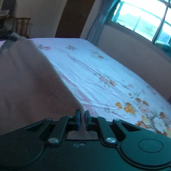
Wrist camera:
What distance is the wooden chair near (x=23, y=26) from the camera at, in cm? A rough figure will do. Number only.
131
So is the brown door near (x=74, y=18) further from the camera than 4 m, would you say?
nope
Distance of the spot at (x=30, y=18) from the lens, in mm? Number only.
1392
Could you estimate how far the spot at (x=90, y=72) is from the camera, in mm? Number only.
512
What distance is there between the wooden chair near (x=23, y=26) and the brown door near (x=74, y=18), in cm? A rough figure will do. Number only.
102
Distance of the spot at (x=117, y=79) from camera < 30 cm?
nope
